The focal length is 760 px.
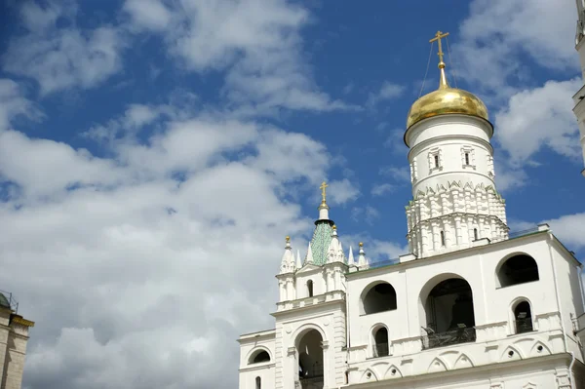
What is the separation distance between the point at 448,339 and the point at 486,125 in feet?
46.2

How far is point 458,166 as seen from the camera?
42.7 m

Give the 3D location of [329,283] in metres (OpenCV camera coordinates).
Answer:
(2.09, 5.06, 43.12)

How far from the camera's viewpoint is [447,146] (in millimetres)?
43281

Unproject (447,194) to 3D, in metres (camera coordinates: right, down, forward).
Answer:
(8.53, 0.00, 41.75)

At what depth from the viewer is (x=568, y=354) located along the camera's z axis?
108 feet

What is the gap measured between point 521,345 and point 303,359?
14.4 metres

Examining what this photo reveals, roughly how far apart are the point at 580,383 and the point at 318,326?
45.8 feet

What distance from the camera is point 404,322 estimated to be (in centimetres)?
3828

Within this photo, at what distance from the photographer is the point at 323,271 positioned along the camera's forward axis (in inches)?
1729

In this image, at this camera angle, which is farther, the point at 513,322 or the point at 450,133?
the point at 450,133

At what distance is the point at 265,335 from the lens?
44719 mm

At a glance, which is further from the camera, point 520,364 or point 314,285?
point 314,285

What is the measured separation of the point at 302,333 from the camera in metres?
42.3

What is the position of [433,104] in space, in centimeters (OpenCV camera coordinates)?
(825, -525, 4425)

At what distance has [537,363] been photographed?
1321 inches

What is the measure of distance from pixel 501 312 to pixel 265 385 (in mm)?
14700

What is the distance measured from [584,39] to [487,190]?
10.5 meters

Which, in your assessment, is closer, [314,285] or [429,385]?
[429,385]

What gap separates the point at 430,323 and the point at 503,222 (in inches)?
287

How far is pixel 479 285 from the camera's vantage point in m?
36.9
